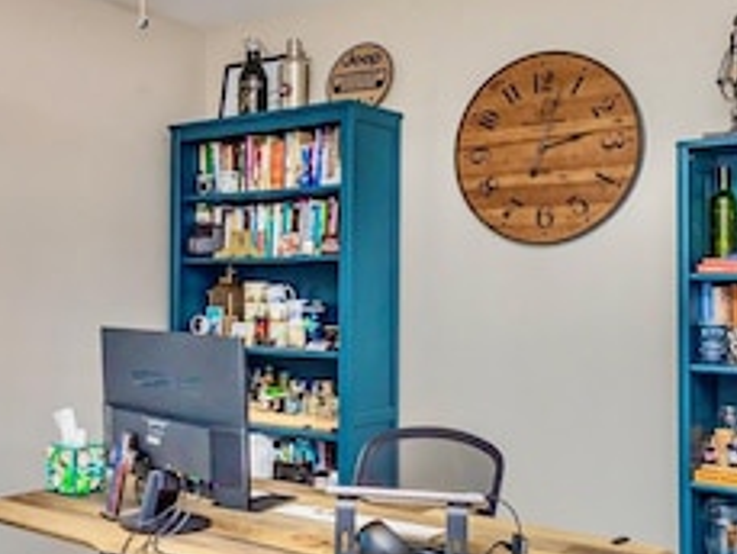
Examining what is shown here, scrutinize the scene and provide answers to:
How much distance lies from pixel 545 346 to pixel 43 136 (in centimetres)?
203

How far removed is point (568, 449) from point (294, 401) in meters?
1.10

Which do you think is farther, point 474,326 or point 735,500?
point 474,326

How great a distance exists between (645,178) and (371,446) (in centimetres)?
128

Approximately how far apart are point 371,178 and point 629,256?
0.97 meters

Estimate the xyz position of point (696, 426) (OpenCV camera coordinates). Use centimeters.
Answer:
(94, 44, 307)

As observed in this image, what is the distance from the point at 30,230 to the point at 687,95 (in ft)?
7.73

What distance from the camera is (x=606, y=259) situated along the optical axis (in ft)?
11.4

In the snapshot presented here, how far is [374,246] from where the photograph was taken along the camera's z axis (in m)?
3.83

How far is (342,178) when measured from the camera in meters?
3.71

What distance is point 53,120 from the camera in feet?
12.4

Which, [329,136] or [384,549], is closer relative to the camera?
[384,549]

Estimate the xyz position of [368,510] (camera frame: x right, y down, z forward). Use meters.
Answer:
(-0.01, 0.60, 2.57)

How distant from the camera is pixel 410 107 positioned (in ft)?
12.9

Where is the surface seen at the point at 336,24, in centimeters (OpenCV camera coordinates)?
(-15, -104, 413)

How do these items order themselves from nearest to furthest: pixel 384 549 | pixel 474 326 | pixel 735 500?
1. pixel 384 549
2. pixel 735 500
3. pixel 474 326

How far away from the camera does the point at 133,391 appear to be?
240cm

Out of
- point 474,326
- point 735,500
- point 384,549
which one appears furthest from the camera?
point 474,326

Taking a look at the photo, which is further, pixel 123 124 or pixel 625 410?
pixel 123 124

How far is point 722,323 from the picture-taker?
121 inches

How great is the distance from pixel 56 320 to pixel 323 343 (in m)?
1.06

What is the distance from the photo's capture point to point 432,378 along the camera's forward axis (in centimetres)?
385

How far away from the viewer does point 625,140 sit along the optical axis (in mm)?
3453
